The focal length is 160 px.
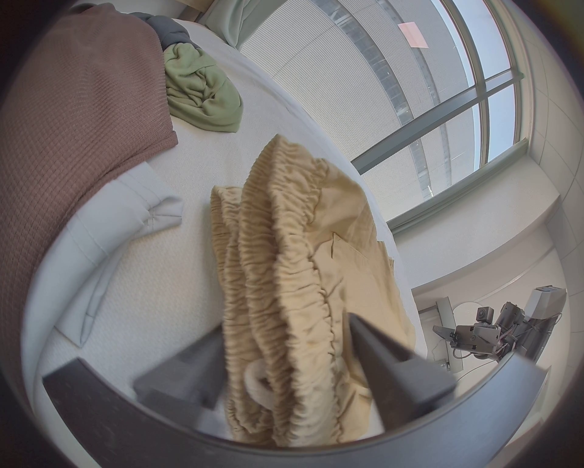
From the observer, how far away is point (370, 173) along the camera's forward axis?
1.334 metres

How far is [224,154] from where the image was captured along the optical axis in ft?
0.408

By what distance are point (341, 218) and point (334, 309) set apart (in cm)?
6.8

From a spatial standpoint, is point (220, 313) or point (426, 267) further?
point (426, 267)

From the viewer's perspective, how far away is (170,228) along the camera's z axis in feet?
0.234

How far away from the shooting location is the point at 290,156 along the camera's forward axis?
6.8cm

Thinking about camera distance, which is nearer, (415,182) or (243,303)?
(243,303)

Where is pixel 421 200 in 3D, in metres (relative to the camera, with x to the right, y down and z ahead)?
(1.633, -0.425, 1.618)

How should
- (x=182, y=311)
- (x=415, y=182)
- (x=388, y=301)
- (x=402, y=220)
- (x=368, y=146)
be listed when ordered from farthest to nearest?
1. (x=402, y=220)
2. (x=415, y=182)
3. (x=368, y=146)
4. (x=388, y=301)
5. (x=182, y=311)

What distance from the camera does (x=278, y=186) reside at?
63 mm

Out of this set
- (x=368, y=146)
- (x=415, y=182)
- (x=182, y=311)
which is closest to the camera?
(x=182, y=311)

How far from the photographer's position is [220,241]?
0.081 m

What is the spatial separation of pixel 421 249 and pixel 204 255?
2181mm

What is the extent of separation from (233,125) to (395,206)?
2.045 meters

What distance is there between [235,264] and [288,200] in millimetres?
36

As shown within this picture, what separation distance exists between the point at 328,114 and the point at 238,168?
4.027 ft

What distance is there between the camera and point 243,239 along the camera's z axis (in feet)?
0.214

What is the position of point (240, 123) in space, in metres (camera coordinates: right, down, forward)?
(-0.062, -0.135, 0.164)

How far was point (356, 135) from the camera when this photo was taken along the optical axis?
1.128 metres

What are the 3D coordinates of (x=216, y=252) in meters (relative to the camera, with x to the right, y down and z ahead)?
(-0.041, 0.010, 0.081)

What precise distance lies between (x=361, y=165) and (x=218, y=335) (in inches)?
59.85

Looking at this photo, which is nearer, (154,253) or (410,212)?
(154,253)

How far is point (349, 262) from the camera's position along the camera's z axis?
0.154 metres
